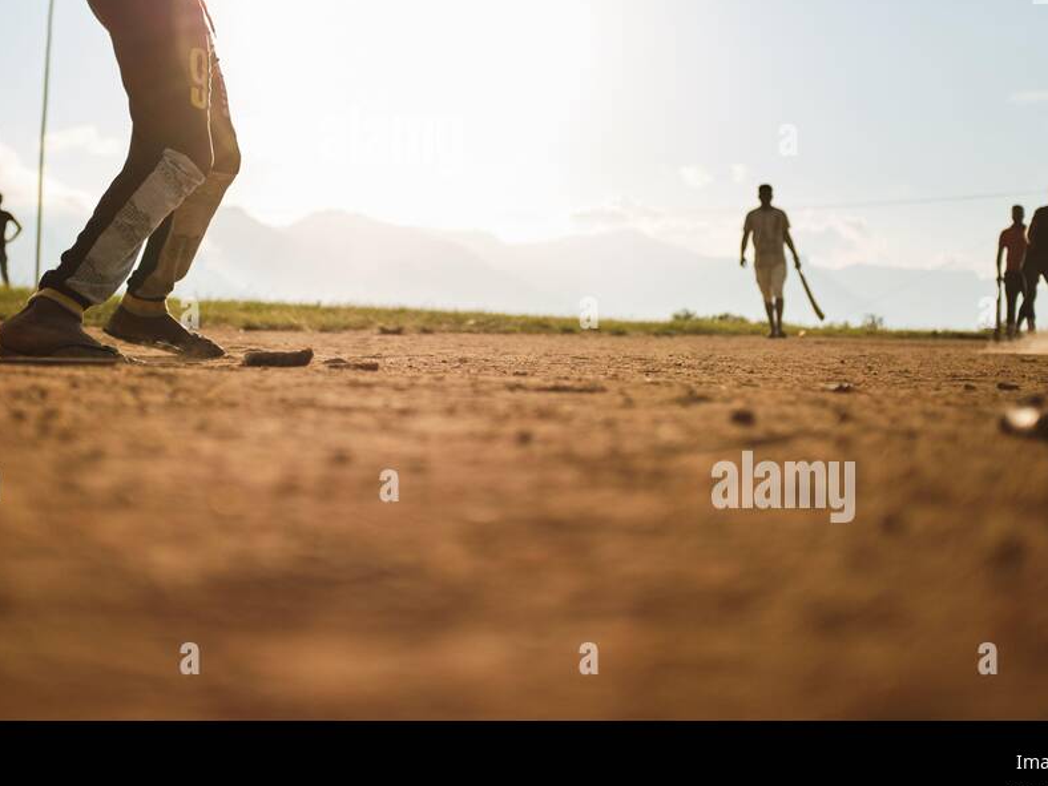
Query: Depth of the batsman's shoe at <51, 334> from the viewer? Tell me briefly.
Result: The estimated depth of the batsman's shoe at <51, 334> from the camera is 276 cm.
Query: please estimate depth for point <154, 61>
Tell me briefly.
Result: The z-distance from the camera to point <154, 61> is 292 cm.
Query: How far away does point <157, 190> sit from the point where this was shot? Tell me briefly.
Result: The estimated depth of point <157, 190> from the camera is 288 cm.
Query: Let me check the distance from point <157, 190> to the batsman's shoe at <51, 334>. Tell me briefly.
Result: From point <157, 190> to the batsman's shoe at <51, 334> it is 38 cm.
